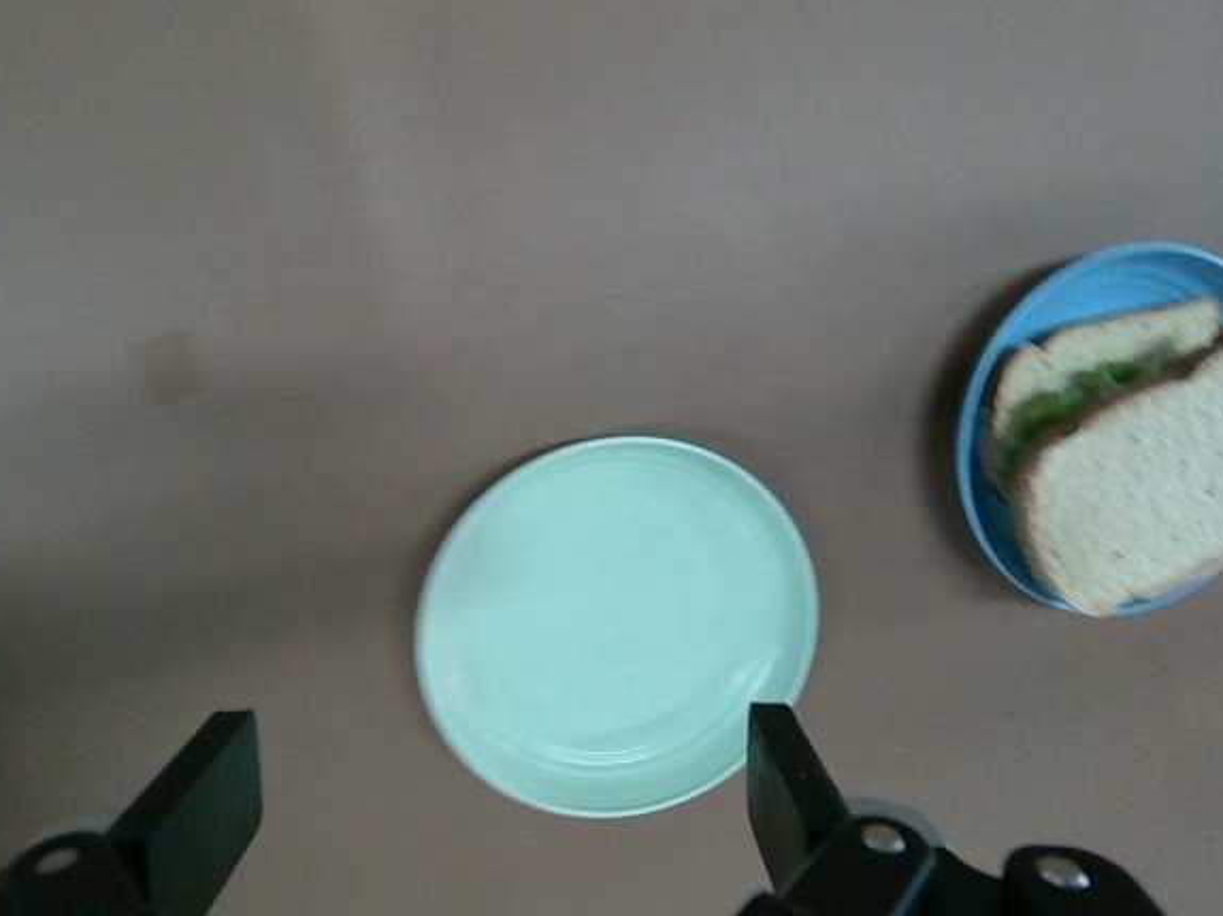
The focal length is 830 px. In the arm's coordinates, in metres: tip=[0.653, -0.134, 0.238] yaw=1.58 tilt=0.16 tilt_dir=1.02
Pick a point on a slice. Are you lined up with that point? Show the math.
Slice: pixel (1123, 501)
Spot straight below the gripper: (471, 457)
Error right in the image ≈ 0.317 m
Error up in the image ≈ -0.029 m
Image right, in the arm's axes = (cos(yaw), sin(yaw)) = (cos(1.58), sin(1.58)) = (-0.009, 1.000)
Image up, in the arm's axes = (-sin(yaw), cos(yaw)) = (-1.000, -0.009)
Move = error right · image right + error up · image up = 0.317 · (-0.009, 1.000) + (-0.029) · (-1.000, -0.009) = (0.026, 0.317) m
Goal = tip + move = (0.653, -0.134) + (0.026, 0.317) = (0.679, 0.183) m
Distance to move = √(0.026² + 0.317²) = 0.318 m
Lined up (within 0.02 m)? 0.318 ≥ 0.02, so no
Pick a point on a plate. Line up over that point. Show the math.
Plate: pixel (623, 595)
Spot straight below the gripper: (471, 457)
Error right in the image ≈ 0.073 m
Error up in the image ≈ -0.074 m
Image right, in the arm's axes = (cos(yaw), sin(yaw)) = (cos(1.58), sin(1.58)) = (-0.009, 1.000)
Image up, in the arm's axes = (-sin(yaw), cos(yaw)) = (-1.000, -0.009)
Move = error right · image right + error up · image up = 0.073 · (-0.009, 1.000) + (-0.074) · (-1.000, -0.009) = (0.073, 0.074) m
Goal = tip + move = (0.653, -0.134) + (0.073, 0.074) = (0.726, -0.060) m
Distance to move = √(0.073² + 0.074²) = 0.104 m
Lined up to begin with (within 0.02 m)? 0.104 ≥ 0.02, so no
